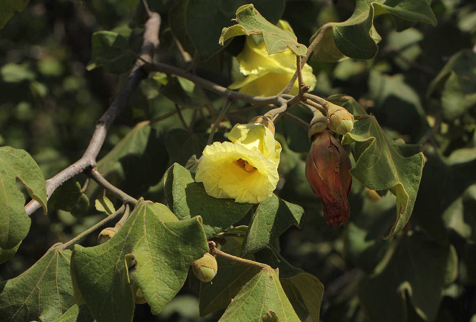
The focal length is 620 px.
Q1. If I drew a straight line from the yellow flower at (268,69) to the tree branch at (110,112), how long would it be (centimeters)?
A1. Approx. 10.5 cm

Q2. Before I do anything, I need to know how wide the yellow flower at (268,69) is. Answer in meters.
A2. Approx. 0.046 m

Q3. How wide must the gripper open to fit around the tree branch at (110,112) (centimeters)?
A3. Approx. 0.7 cm

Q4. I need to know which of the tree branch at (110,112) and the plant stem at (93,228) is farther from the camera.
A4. The tree branch

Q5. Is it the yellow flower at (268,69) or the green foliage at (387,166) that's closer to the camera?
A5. The green foliage

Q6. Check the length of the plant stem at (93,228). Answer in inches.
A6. Approx. 1.7 in

